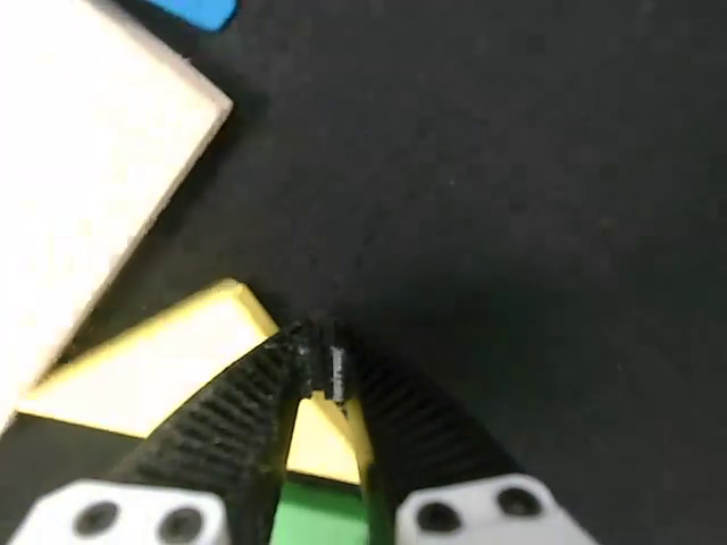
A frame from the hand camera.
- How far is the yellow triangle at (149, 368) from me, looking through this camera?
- 13.6 cm
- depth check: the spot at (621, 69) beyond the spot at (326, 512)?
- no
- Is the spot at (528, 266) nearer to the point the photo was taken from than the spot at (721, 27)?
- no
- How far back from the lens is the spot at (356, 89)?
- 10.1 cm
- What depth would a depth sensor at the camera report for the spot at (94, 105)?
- 10.2 cm
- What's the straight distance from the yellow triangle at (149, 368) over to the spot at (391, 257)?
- 7.1 cm
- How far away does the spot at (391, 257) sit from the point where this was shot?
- 11.9 cm
